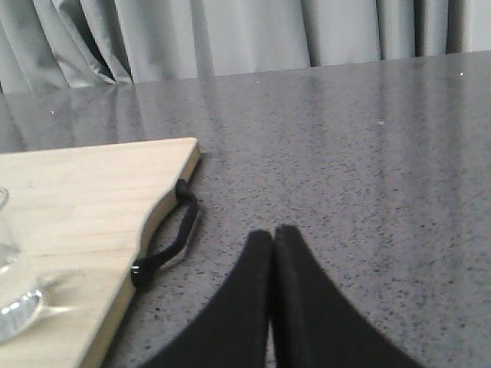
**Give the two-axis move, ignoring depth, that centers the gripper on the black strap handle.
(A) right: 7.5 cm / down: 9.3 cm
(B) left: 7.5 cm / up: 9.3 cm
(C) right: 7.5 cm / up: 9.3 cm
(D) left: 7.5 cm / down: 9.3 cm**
D

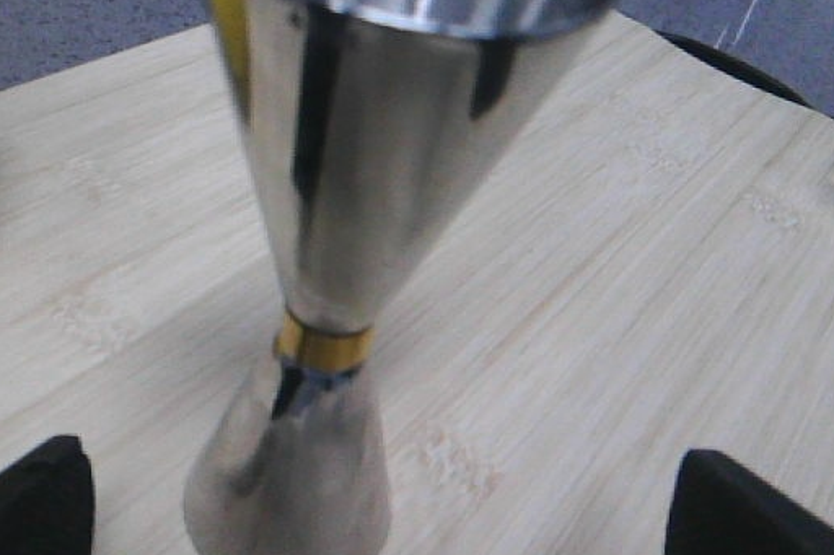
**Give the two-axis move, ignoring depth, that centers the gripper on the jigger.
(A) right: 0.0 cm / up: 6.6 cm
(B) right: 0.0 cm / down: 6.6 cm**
A

